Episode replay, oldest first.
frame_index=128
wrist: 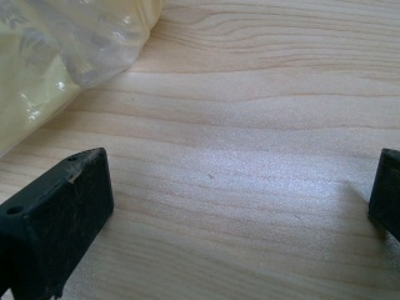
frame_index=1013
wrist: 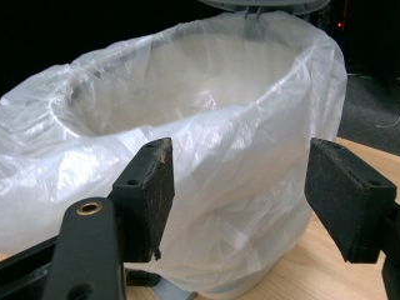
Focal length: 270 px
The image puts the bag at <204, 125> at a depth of 14 cm.
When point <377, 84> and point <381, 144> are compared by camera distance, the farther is point <377, 84>.
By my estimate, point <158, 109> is 31 cm from the camera.
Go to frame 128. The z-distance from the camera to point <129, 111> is 12 cm.
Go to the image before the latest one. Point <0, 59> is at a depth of 9 cm.
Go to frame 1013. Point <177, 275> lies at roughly 21 cm from the camera.
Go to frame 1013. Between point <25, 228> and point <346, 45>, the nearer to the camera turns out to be point <25, 228>.
